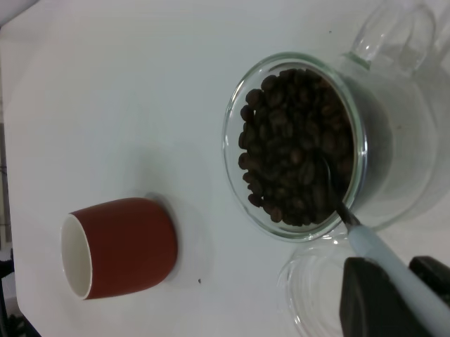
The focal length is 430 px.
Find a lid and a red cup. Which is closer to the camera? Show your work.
Lid: at (310, 280), depth ≈ 29.2 cm
Red cup: at (119, 249), depth ≈ 37.1 cm
Depths: 29.2 < 37.1
Closer: lid
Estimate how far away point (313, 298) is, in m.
0.292
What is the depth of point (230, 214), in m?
0.349
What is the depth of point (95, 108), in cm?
52.5
